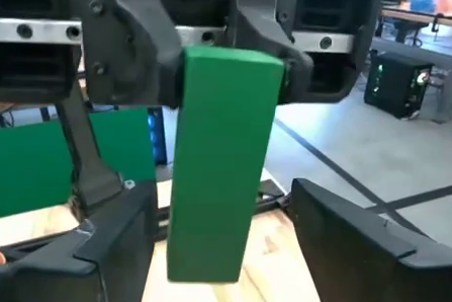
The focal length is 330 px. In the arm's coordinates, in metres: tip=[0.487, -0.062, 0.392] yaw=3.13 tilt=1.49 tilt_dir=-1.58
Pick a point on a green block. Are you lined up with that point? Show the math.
Green block: pixel (218, 162)
Where the gripper would land if it went straight down: (232, 195)
Gap right in the image ≈ -0.004 m
Gap up in the image ≈ -0.010 m, ignoring height (the point only appears above the landing spot because of the viewpoint)
Image right, in the arm's axes = (cos(yaw), sin(yaw)) = (cos(3.13), sin(3.13)) = (-1.000, 0.012)
Image up, in the arm's axes = (-sin(yaw), cos(yaw)) = (-0.012, -1.000)
Move = gap right × image right + gap up × image up = -0.004 × (-1.000, 0.012) + (-0.010) × (-0.012, -1.000) = (0.004, 0.010) m
Target = tip + move = (0.487, -0.062) + (0.004, 0.010) = (0.491, -0.052) m
Distance to move = √(0.004² + 0.010²) = 0.011 m
Lined up (within 0.02 m)? 0.011 < 0.02, so yes
